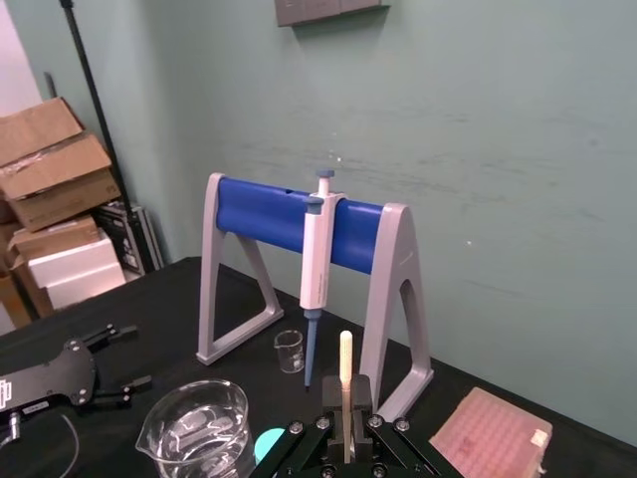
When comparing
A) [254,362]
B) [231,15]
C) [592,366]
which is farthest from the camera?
[231,15]

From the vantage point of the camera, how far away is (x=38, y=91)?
220.2 centimetres

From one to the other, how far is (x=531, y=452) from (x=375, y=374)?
6.37 inches

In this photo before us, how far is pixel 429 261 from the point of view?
84.7 cm

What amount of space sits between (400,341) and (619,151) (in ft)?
2.01

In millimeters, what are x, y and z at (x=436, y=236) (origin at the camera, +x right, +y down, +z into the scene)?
(236, -18, 813)

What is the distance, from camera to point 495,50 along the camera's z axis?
2.018ft

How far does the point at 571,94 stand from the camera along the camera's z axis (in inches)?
22.47

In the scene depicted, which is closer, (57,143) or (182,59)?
(182,59)

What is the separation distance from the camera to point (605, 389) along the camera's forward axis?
69.9 cm

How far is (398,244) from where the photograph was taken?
37.2 centimetres

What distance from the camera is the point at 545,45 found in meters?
0.57

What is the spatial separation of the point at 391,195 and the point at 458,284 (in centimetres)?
23.4

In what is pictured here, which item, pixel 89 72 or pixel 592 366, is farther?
pixel 89 72

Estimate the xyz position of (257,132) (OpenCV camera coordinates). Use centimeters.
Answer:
(-17.8, -30.7, 107.1)

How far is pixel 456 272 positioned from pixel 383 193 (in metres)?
0.23

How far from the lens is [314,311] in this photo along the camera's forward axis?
41.8 centimetres

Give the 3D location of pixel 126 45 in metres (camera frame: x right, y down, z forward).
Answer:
(-0.684, -0.700, 1.358)

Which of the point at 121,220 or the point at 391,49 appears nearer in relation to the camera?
the point at 391,49

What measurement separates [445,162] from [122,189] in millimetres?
995

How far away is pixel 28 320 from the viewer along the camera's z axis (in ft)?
6.44

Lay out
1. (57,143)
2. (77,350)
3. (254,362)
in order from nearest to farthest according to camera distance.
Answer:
(77,350) < (254,362) < (57,143)

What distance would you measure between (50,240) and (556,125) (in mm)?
1780
